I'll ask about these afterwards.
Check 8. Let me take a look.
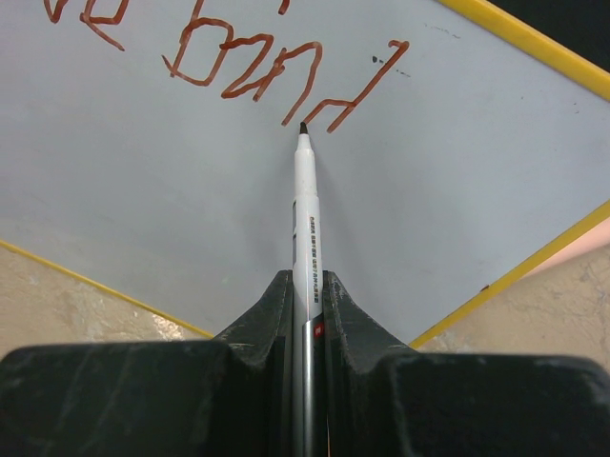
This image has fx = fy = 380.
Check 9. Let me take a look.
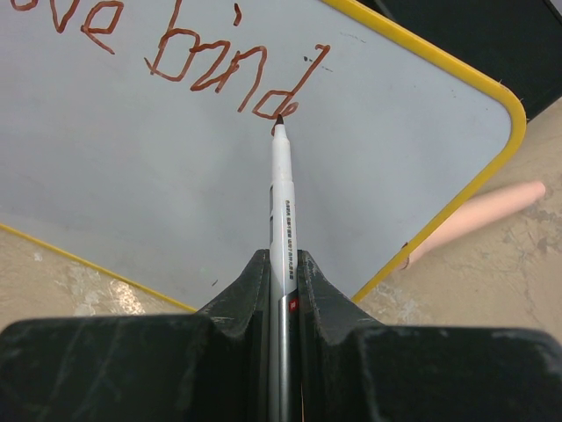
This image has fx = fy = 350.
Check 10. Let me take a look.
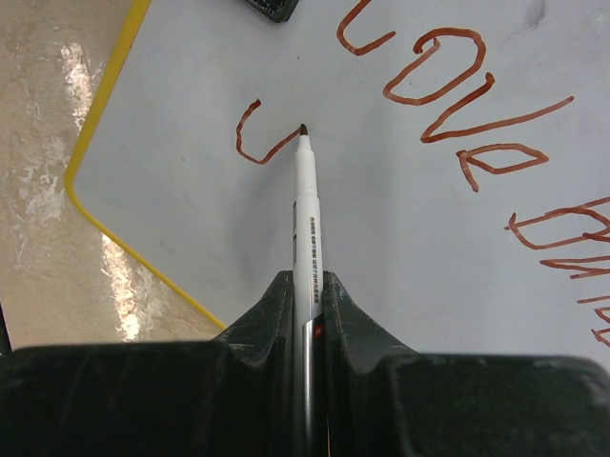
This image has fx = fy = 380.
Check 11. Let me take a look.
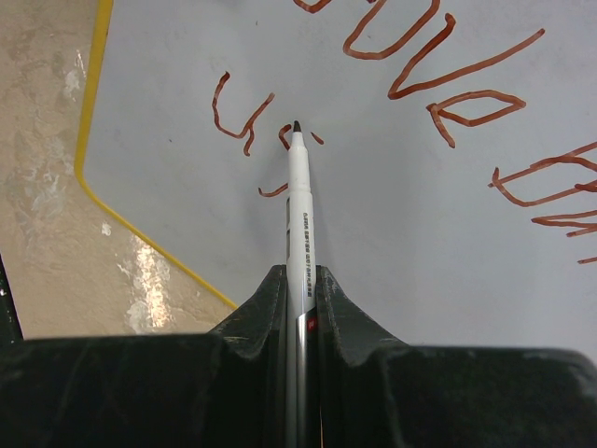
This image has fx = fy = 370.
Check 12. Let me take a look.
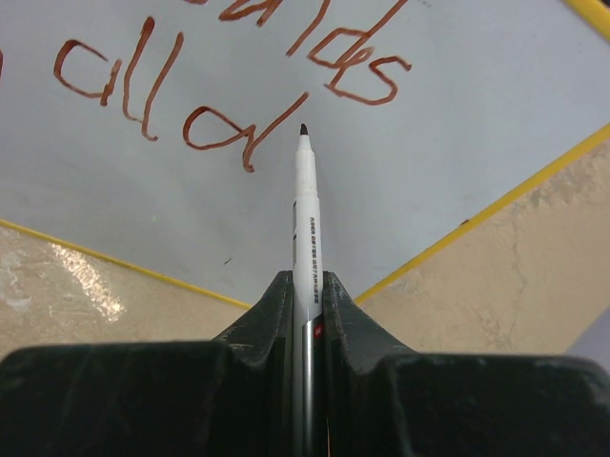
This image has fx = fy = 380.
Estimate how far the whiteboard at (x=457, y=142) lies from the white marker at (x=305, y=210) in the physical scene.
3.8 in.
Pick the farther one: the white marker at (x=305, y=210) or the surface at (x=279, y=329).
The white marker at (x=305, y=210).
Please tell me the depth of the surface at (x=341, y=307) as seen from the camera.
4.1 in.
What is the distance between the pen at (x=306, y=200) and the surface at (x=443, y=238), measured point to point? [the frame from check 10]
2.8 in.
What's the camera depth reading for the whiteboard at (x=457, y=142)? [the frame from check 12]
7.2 in.
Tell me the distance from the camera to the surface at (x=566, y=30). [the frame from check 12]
5.5 in.
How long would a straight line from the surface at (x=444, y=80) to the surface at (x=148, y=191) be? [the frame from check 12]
7.1 in.
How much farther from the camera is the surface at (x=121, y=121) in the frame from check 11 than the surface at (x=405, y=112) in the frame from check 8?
4.8 in.
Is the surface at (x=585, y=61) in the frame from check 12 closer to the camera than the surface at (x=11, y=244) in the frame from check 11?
Yes.
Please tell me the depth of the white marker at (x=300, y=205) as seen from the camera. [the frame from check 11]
5.3 in.
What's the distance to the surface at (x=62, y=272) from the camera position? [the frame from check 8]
11.4 in.
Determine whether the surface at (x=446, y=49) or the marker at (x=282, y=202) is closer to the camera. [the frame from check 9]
The marker at (x=282, y=202).
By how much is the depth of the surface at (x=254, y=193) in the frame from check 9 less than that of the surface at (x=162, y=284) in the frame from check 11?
2.3 in.
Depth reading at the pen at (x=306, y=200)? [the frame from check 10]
5.3 in.
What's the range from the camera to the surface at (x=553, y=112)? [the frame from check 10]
4.8 in.
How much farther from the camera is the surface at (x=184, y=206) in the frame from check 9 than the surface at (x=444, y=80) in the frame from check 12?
3.0 in.
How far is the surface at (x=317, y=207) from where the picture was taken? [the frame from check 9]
8.3 in.
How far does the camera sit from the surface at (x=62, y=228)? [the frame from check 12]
10.5 in.
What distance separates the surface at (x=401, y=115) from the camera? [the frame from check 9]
6.6 in.
